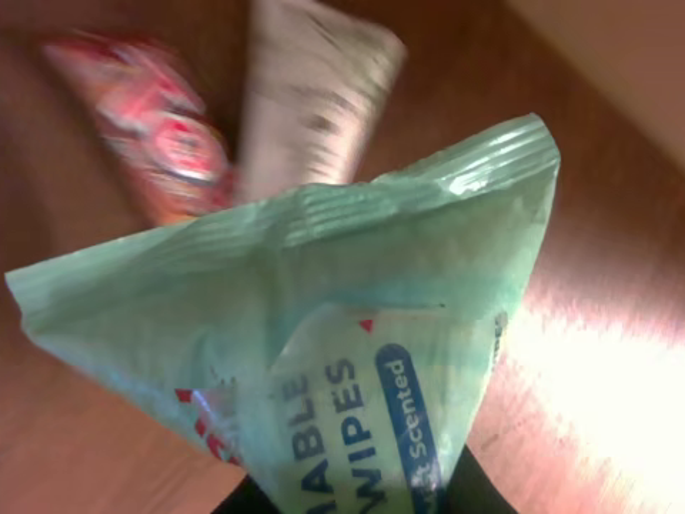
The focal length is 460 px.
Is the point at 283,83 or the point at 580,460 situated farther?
the point at 580,460

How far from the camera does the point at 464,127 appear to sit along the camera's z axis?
0.27 m

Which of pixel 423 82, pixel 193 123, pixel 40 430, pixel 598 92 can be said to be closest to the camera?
pixel 193 123

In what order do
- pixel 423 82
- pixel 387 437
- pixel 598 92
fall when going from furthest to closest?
pixel 598 92 → pixel 423 82 → pixel 387 437

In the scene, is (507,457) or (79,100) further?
(507,457)

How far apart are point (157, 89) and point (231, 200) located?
56mm

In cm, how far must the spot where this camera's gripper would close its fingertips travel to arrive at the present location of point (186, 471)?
18.8

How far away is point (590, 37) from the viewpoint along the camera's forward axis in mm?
283

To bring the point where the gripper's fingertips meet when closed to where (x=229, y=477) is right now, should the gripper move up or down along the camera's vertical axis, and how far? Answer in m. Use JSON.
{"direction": "down", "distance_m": 0.083}

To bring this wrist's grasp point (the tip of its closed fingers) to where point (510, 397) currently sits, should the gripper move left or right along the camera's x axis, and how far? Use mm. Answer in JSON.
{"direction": "right", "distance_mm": 102}

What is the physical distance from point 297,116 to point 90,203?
10.8cm

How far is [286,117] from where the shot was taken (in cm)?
23.8

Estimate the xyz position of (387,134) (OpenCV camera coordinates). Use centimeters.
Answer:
(2.5, -6.8, 25.8)

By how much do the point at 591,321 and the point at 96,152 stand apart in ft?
1.01

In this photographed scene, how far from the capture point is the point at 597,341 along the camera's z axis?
0.30m

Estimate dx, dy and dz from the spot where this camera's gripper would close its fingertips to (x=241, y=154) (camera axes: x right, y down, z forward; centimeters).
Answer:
(-5.5, -8.6, 14.3)

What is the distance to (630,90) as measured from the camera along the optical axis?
0.29m

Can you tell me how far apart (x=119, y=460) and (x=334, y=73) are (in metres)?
0.23

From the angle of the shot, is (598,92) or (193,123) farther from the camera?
(598,92)

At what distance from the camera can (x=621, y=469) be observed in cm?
31.5

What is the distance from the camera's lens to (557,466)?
0.990 feet

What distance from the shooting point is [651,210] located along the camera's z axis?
1.002 ft

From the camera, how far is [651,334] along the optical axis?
12.33 inches

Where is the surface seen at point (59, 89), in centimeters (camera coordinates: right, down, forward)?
(-13.1, -7.8, 22.0)

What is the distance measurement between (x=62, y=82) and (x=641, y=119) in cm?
34.0

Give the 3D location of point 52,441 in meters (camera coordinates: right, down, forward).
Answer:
(-0.139, 0.089, 0.228)

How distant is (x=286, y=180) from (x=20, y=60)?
130 mm
